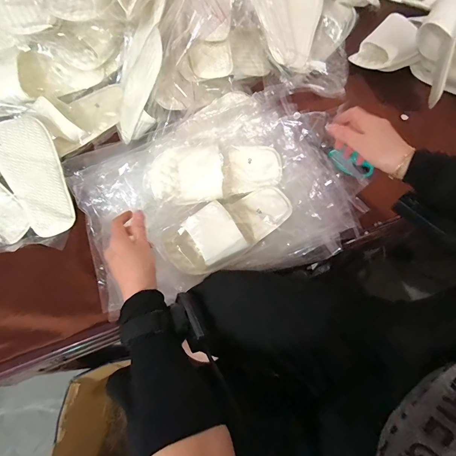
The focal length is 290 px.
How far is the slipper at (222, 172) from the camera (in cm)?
49.5
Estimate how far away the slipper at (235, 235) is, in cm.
47.1
